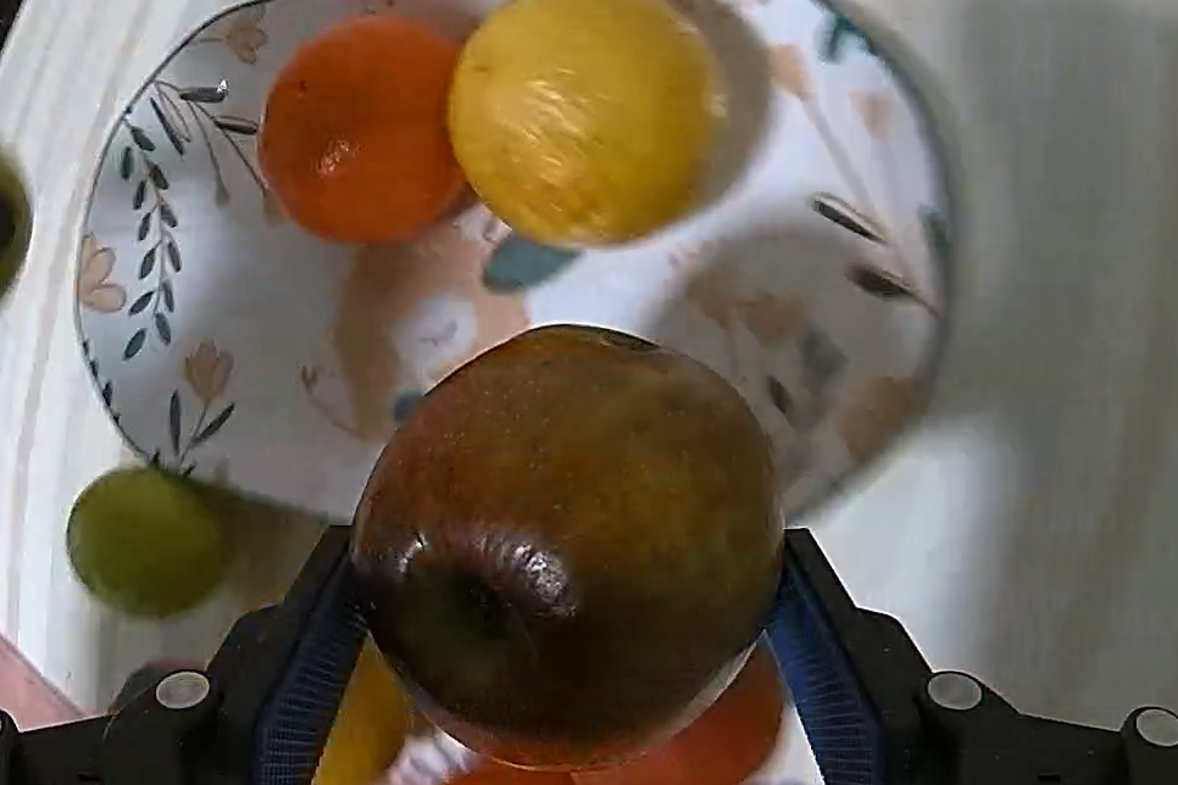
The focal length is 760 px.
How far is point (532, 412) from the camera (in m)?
0.092
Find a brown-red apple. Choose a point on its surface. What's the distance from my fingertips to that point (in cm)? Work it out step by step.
Where the fingertips would meet: at (572, 556), depth ≈ 12.9 cm
Brown-red apple: at (570, 543), depth ≈ 8.4 cm
Ahead = object depth - fingertip depth = 8.4 - 12.9 = -4.5 cm
Right of the fingertips ≈ -0.1 cm
Down from the fingertips ≈ -1.4 cm
Straight-line distance = √(ahead² + right² + down²) = √((-4.5)² + (-0.1)² + (-1.4)²) = 4.7 cm
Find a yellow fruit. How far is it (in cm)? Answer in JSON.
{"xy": [583, 110], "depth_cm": 14.2}
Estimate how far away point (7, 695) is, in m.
0.287
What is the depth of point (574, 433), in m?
0.089
